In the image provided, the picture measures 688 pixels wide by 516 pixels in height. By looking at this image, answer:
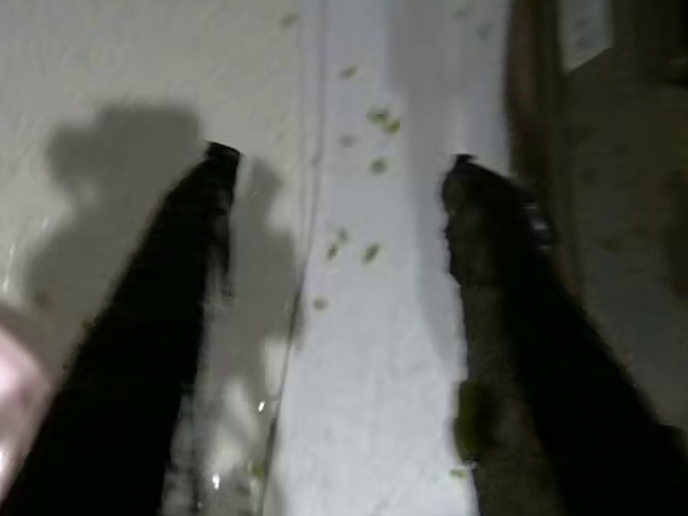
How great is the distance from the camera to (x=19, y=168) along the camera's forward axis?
315mm

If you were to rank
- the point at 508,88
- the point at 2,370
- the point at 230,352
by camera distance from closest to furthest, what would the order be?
1. the point at 2,370
2. the point at 230,352
3. the point at 508,88

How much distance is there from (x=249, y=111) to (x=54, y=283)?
0.133 meters

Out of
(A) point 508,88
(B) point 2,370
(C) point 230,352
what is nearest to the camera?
(B) point 2,370

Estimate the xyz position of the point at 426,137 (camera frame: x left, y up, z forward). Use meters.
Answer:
(-0.045, 0.068, 0.396)

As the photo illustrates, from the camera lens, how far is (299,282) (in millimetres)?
362

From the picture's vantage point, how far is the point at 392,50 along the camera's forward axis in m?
0.395

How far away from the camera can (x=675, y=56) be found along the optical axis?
27.9 cm

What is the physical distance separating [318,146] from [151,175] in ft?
0.299

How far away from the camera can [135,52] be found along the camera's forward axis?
34.3 cm

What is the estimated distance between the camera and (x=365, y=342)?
37.1cm

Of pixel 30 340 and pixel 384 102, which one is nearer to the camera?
pixel 30 340

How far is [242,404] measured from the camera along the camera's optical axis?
34.6cm

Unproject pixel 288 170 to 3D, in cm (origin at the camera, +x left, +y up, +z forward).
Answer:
(3.0, 4.7, 36.6)

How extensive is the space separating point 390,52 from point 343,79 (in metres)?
0.034

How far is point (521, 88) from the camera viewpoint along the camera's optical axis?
42.0 cm

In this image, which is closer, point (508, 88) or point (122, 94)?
point (122, 94)

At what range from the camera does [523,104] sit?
0.420 metres

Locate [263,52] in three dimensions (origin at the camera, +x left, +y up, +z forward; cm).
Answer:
(4.4, 11.1, 36.9)

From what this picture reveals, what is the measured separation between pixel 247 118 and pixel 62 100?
9.4 cm

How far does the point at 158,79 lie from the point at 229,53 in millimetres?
41

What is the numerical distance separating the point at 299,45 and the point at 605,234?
0.601 ft

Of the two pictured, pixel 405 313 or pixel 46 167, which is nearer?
pixel 46 167
